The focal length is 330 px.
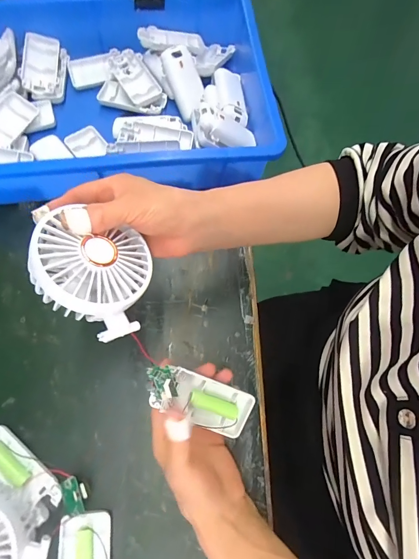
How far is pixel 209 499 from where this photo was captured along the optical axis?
0.243 meters

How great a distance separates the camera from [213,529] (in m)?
0.246

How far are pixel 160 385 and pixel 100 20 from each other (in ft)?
1.778

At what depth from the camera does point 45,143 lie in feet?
1.440

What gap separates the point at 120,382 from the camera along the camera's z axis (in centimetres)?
35.0

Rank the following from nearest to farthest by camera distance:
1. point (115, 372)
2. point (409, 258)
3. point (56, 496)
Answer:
point (409, 258)
point (56, 496)
point (115, 372)

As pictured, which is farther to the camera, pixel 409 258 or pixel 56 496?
pixel 56 496

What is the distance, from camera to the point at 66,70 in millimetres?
495

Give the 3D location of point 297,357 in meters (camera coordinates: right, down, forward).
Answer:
(0.127, 0.116, 0.477)

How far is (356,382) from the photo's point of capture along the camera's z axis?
0.257m

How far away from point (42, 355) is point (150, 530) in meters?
0.207

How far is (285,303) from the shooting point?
1.621 ft

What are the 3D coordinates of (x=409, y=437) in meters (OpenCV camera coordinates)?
(0.130, 0.104, 0.214)

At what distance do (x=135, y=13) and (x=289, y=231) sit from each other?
1.369ft

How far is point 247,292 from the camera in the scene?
1.289 feet

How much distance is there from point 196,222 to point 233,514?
0.782 feet

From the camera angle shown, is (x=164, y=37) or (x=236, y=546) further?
(x=164, y=37)

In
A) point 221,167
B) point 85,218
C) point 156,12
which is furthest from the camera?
point 156,12

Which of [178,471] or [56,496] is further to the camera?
[56,496]

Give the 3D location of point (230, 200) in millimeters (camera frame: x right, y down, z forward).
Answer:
(17, -65, 278)

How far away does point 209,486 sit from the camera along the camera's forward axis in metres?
0.246

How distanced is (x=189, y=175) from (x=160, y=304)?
0.532 feet

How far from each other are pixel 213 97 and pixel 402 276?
34.8 cm
